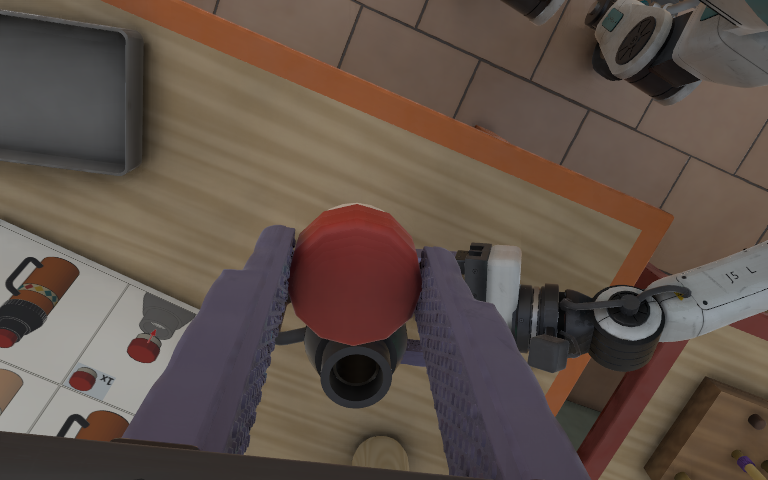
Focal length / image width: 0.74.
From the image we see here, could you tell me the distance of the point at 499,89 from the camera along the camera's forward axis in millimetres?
1373

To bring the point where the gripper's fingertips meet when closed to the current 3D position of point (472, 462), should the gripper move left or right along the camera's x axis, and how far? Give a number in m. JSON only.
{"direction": "right", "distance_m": 0.028}

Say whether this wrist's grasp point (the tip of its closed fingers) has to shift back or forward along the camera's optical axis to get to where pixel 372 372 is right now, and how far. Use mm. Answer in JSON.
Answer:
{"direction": "forward", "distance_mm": 265}

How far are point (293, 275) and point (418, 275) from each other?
42 millimetres

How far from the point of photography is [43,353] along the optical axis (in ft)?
1.85

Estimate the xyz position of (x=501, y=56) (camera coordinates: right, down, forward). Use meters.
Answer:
(0.277, -0.433, 1.348)

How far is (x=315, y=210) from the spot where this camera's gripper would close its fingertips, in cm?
44.0

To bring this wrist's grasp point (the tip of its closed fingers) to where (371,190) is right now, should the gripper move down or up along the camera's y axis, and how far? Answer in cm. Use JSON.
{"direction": "up", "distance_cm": 6.5}

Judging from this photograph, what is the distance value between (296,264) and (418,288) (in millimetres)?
42

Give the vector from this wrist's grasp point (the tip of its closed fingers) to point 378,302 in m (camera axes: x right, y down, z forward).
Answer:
(0.008, 0.011, -0.013)

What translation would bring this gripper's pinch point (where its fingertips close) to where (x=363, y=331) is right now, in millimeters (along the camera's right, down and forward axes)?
(3, 22, -10)

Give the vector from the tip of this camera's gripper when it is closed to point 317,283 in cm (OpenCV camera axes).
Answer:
(-1.2, 0.5, -1.7)

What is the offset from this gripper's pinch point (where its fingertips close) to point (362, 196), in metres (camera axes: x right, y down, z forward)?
(-0.014, -0.058, 0.430)

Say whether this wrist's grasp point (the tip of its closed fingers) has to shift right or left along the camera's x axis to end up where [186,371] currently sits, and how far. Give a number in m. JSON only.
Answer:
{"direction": "left", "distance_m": 0.027}

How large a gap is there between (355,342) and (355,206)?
47mm

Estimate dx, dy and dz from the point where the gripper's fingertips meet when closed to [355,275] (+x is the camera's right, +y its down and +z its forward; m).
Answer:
(0.001, 0.002, -0.017)

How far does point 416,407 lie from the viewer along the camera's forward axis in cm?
73.2

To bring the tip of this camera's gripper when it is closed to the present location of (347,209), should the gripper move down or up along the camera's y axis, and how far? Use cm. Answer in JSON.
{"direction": "up", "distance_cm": 2.1}

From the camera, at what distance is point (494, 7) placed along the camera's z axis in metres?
1.31

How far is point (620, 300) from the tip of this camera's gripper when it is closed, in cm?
34.8
